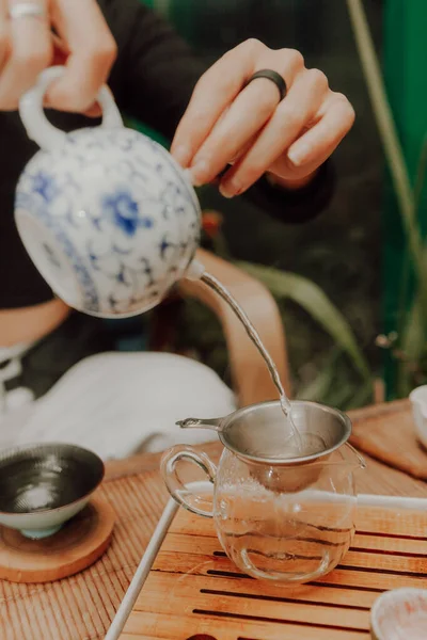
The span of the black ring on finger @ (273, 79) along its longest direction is 2.2 centimetres.
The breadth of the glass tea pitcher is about 11.3 centimetres.
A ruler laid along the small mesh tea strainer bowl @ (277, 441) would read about 9.8 centimetres.
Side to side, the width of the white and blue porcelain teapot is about 8.8 centimetres.
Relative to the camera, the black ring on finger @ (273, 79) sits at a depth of 64.9 centimetres.
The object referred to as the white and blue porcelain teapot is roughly 12.6 centimetres long.
